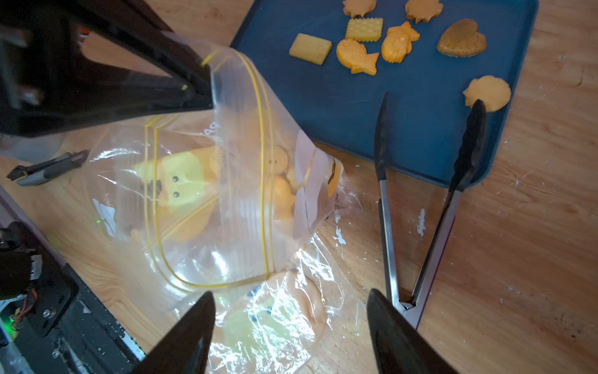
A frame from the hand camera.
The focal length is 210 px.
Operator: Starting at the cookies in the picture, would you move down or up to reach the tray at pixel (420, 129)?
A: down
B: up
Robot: A
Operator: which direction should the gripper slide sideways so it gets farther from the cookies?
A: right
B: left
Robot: B
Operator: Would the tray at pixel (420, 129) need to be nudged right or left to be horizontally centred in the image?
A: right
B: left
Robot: B
